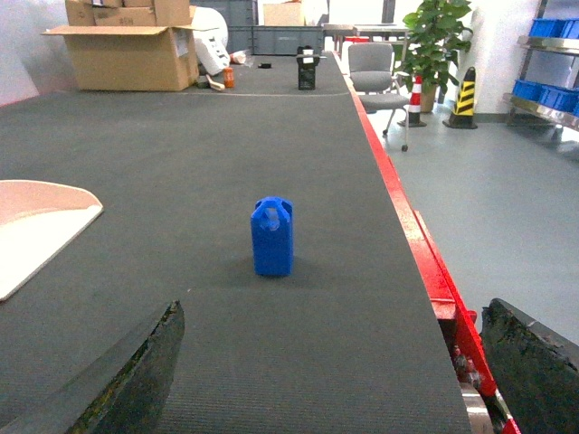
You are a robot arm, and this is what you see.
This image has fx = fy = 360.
Is the surface at (355, 330) out past 0.9 meters from the camera?
No

Which one is closer to the lens, the surface at (382, 321) or the surface at (157, 123), in this image? Answer in a sentence.
The surface at (382, 321) is nearer.

How much extra depth does the surface at (234, 114) have over the surface at (267, 194) (metres)? Tell me briefly.
By about 0.522 meters.

